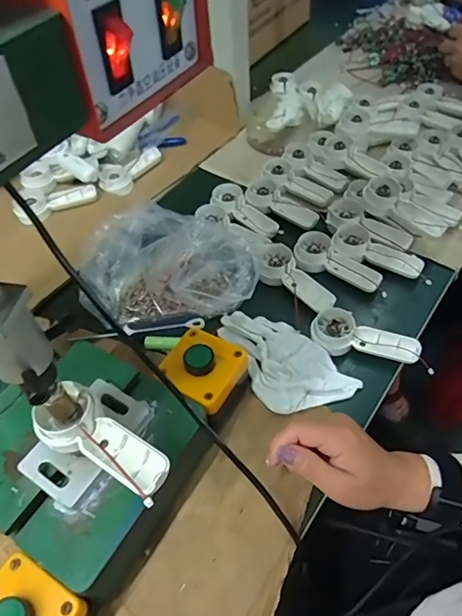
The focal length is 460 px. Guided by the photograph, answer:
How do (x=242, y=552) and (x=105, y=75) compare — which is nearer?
(x=105, y=75)

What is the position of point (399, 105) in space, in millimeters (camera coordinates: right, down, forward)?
(286, -344, 772)

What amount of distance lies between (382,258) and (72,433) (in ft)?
1.33

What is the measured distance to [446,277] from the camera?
55.3 cm

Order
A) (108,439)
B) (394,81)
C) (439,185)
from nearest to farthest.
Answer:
(108,439) → (439,185) → (394,81)

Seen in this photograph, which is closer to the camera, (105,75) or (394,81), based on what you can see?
(105,75)

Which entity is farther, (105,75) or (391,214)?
(391,214)

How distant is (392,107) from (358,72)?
0.16 m

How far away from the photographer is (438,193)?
0.62m

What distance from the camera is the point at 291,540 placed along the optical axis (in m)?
0.38

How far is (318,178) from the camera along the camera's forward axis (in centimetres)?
66.7

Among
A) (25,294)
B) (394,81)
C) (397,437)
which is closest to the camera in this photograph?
(25,294)

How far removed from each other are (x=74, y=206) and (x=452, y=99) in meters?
0.65

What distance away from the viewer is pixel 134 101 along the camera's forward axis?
199 mm

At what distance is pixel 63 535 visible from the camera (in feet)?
1.11

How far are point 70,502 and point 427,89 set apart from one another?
836 mm

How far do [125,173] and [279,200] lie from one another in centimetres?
23.7

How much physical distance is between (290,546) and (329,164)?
50.1 centimetres

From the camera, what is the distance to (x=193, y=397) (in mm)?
408

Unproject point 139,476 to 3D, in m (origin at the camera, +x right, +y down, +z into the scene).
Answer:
(-0.065, 0.119, 0.320)

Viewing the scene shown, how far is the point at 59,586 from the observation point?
0.32 meters

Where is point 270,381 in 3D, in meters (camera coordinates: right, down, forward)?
(0.041, 0.075, 0.466)

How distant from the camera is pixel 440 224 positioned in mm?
559
